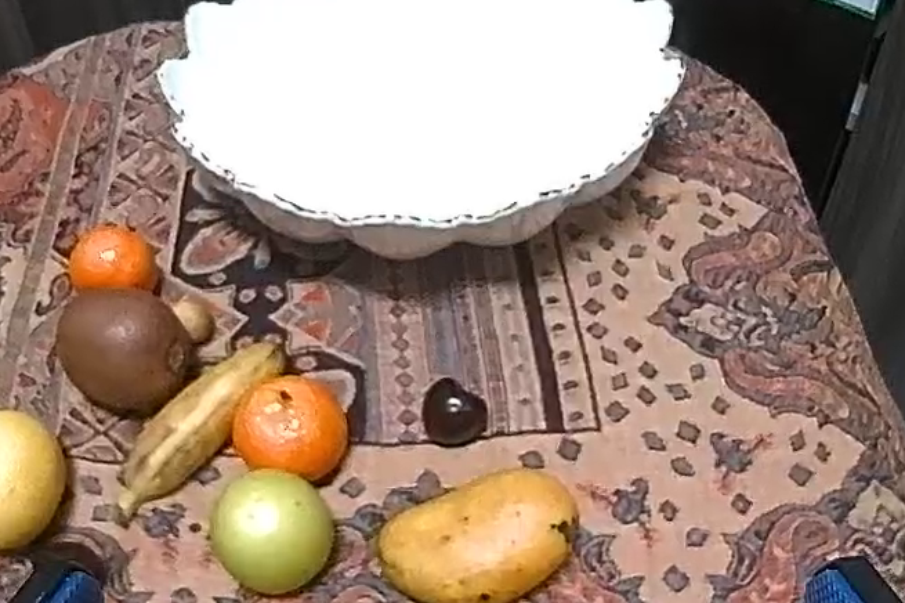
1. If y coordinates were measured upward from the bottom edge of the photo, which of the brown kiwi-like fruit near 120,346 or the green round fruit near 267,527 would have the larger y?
The brown kiwi-like fruit.
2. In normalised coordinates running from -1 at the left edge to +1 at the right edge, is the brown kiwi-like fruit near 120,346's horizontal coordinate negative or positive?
Negative.
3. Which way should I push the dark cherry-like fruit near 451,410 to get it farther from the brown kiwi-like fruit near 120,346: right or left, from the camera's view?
Right.
